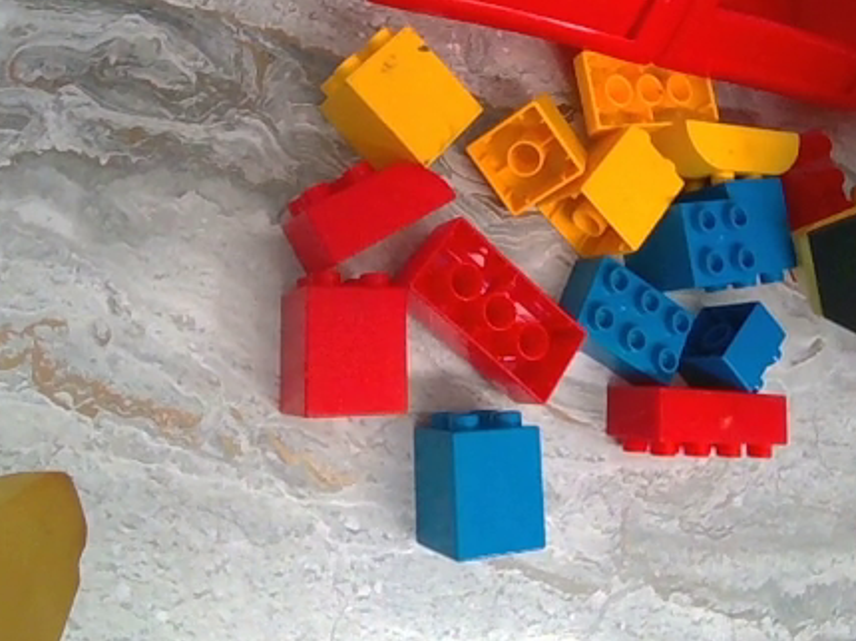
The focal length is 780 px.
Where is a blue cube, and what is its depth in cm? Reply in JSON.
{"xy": [478, 482], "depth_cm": 24.2}
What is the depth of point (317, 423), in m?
0.255
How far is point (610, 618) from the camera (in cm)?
28.8
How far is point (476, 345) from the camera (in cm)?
25.9
